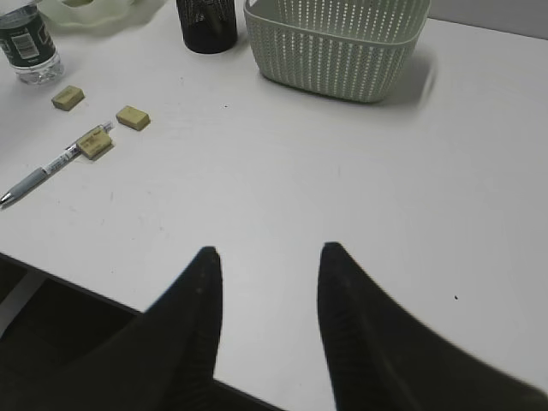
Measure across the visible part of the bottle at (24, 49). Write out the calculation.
True span ≈ 5.6 cm
Edges: (7, 57), (50, 37)
Span in pixels = √((50 - 7)² + (57 - 37)²) = 47 px
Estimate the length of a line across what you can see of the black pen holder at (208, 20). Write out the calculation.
True span ≈ 7.3 cm
Edges: (181, 26), (235, 26)
Span in pixels = 235 - 181 = 54 px
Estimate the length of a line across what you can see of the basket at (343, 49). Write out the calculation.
True span ≈ 18.5 cm
Edges: (253, 50), (412, 50)
Span in pixels = 412 - 253 = 159 px
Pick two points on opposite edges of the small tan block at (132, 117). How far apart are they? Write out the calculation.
True span ≈ 3.5 cm
Edges: (120, 112), (147, 124)
Span in pixels = √((147 - 120)² + (124 - 112)²) = 30 px
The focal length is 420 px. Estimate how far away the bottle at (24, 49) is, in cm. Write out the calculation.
Distance from the camera = focal length × true span / span in pixels = 420 × 5.6 / 47 = 50.0 cm
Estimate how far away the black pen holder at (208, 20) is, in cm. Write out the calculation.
Distance from the camera = focal length × true span / span in pixels = 420 × 7.3 / 54 = 56.8 cm
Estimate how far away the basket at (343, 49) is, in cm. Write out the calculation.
Distance from the camera = focal length × true span / span in pixels = 420 × 18.5 / 159 = 48.9 cm
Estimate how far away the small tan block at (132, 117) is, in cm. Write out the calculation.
Distance from the camera = focal length × true span / span in pixels = 420 × 3.5 / 30 = 49.0 cm
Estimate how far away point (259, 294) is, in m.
0.354
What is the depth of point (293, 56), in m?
0.485
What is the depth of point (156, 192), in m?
0.428
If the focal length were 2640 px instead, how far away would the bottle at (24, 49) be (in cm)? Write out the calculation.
Distance from the camera = focal length × true span / span in pixels = 2640 × 5.6 / 47 = 314.6 cm
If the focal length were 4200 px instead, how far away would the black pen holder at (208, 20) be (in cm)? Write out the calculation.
Distance from the camera = focal length × true span / span in pixels = 4200 × 7.3 / 54 = 567.8 cm
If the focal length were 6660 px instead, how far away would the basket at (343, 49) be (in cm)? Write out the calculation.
Distance from the camera = focal length × true span / span in pixels = 6660 × 18.5 / 159 = 774.9 cm
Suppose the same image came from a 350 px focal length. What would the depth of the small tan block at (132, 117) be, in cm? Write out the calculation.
Distance from the camera = focal length × true span / span in pixels = 350 × 3.5 / 30 = 40.8 cm
